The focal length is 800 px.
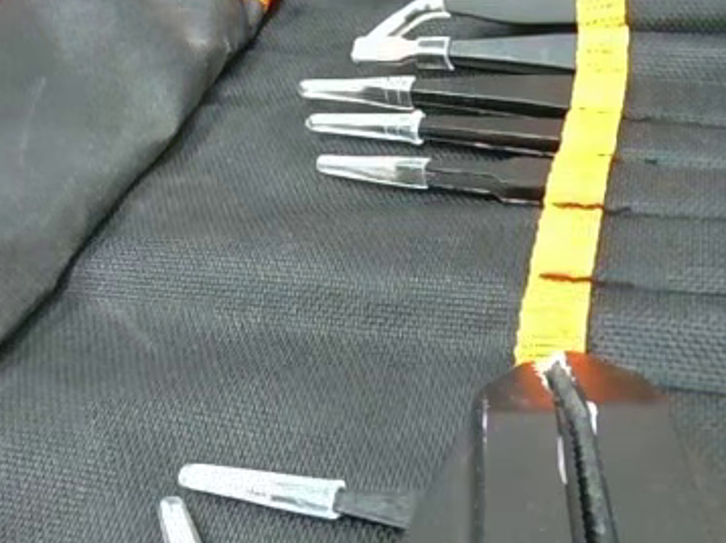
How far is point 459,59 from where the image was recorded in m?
0.171

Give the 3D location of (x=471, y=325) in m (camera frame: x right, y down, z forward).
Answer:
(0.016, 0.008, 0.120)

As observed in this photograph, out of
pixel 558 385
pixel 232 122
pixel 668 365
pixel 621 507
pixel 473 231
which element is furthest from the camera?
pixel 232 122

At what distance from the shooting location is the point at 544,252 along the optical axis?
0.413 ft

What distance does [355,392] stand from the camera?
115mm

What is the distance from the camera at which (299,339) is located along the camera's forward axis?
0.125m

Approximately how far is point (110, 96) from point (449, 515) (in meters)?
0.134

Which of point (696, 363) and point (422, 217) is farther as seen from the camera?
point (422, 217)

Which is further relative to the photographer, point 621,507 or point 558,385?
point 558,385

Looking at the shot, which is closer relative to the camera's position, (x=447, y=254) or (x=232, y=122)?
(x=447, y=254)

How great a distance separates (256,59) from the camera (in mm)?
193

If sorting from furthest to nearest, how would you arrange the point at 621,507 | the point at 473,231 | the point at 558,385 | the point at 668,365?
the point at 473,231 > the point at 668,365 > the point at 558,385 > the point at 621,507

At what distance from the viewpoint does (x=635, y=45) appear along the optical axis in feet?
0.527

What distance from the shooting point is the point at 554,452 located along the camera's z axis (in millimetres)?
70

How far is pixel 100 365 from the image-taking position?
0.423ft

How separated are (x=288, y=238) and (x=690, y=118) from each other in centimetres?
7.7

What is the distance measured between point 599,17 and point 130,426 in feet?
0.393

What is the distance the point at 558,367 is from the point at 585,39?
0.096 meters

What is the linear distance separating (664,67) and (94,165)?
0.112 m

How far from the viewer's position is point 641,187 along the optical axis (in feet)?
0.433

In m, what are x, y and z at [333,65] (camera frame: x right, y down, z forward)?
(-0.006, -0.046, 0.185)

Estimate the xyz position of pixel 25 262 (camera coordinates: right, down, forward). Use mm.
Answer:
(-56, -1, 142)

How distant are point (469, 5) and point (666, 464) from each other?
5.24 inches
